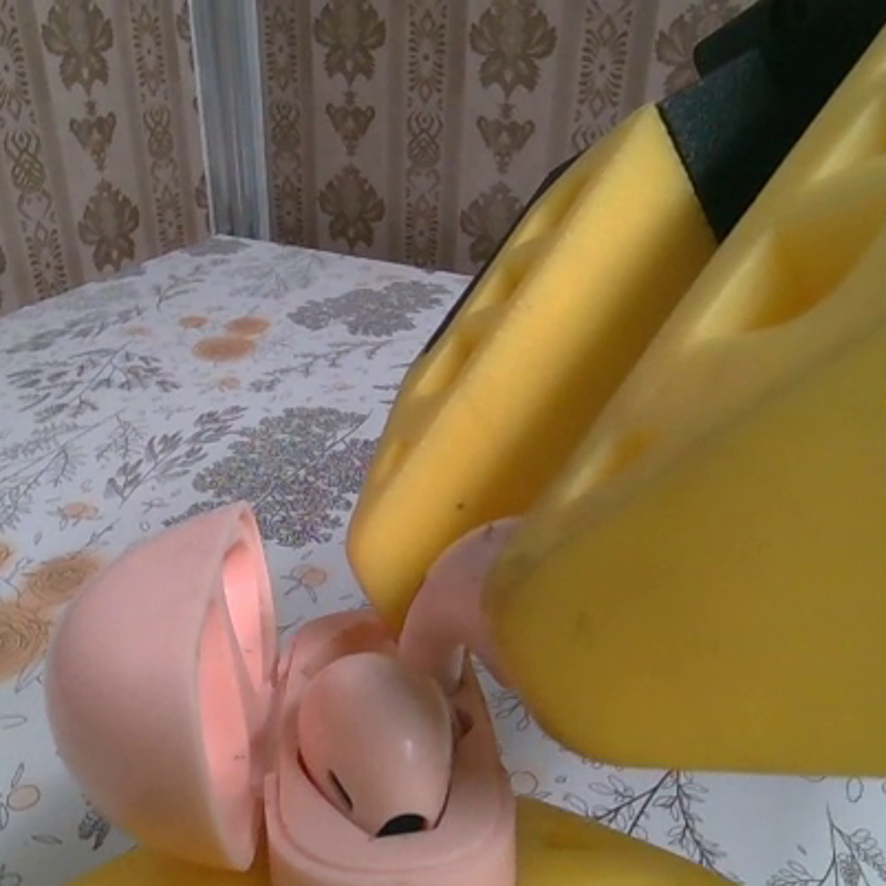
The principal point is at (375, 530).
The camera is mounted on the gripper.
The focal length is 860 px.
How is the earbud positioned relative to the camera? Give its x, y, z in inches, where the axes are x right, y down, z forward.
Answer:
(0.0, 0.6, 2.6)
how far is the lid from the camera along each axis (x right, y down, z forward)? give three numbers in inches.
Answer:
(-0.6, 0.4, 2.4)
